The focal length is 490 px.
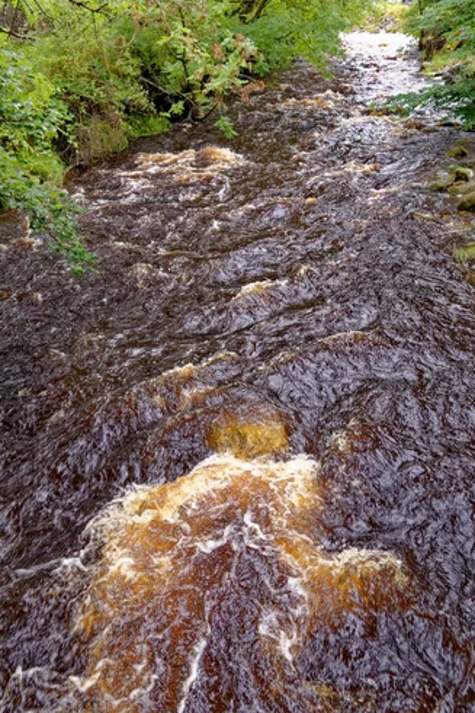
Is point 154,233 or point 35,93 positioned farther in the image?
point 154,233

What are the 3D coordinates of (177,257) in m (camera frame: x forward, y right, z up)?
(7.85, -0.95, 1.57)

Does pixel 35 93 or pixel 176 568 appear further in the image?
pixel 35 93

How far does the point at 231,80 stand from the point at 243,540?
18.1ft

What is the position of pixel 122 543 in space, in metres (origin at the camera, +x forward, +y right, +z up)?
(3.69, -0.88, -1.43)

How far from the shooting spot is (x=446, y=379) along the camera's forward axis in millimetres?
4937

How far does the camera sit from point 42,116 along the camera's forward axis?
12.9ft

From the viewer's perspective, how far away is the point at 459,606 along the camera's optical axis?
10.5 ft

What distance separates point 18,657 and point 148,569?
96 cm

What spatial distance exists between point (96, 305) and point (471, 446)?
4.99 m

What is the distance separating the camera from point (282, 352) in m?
5.50

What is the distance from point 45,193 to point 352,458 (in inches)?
136

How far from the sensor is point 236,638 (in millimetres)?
3124

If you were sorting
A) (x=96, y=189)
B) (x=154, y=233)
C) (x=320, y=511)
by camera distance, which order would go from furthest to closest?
(x=96, y=189) > (x=154, y=233) > (x=320, y=511)

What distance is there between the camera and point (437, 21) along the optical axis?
10.1m

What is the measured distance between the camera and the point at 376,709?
2774mm

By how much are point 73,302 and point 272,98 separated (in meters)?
12.8

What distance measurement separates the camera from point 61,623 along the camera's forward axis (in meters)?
3.25

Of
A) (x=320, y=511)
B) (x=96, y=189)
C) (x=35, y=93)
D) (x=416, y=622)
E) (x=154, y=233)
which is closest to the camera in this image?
(x=416, y=622)

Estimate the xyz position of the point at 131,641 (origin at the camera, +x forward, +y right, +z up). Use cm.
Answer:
(310, -68, -184)

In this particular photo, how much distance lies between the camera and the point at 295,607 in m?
3.25

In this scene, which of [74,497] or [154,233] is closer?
[74,497]

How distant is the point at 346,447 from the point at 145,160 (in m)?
10.2
